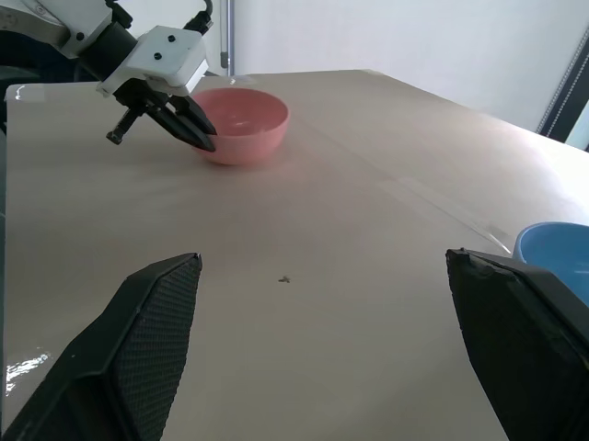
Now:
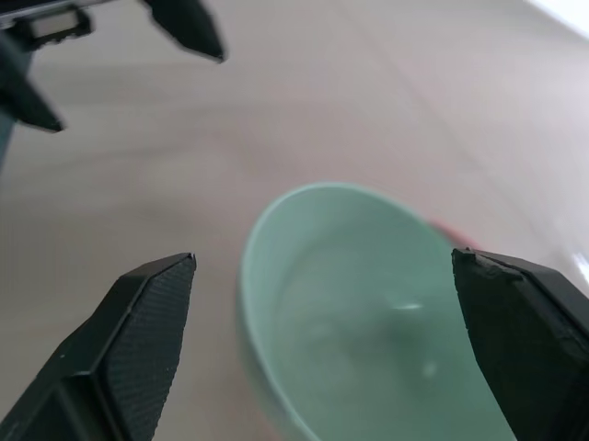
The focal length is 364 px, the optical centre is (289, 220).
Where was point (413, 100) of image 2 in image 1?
[327, 135]
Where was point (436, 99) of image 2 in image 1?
[344, 132]
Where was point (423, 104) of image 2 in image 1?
[336, 136]
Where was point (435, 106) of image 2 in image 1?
[345, 136]
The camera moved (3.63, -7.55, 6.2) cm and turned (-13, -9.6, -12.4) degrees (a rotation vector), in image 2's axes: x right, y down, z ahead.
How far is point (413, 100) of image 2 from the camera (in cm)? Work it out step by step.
Same point in image 1: (327, 135)
Lens distortion: small
Without the rotation = (327, 135) rotated by (13, 9.6, 12.4) degrees = (426, 55)
Disparity in y = 55 - 100 = -45 px
Pixels from centre = 55 - 220 = -165 px
Depth = (focal length * move down - pixels from centre * move ahead) / disparity = (364 * (-7.55) - (-165) * 6.2) / (-45) = (-2748.2 - (-1023)) / (-45) = -1725.2 / (-45) = 38.3 cm
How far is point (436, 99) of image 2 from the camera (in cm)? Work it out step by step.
Same point in image 1: (344, 132)
Lens distortion: small
Without the rotation = (344, 132) rotated by (13, 9.6, 12.4) degrees = (446, 55)
Disparity in y = 55 - 99 = -44 px
Pixels from centre = 55 - 220 = -165 px
Depth = (focal length * move down - pixels from centre * move ahead) / disparity = (364 * (-7.55) - (-165) * 6.2) / (-44) = (-2748.2 - (-1023)) / (-44) = -1725.2 / (-44) = 39.2 cm
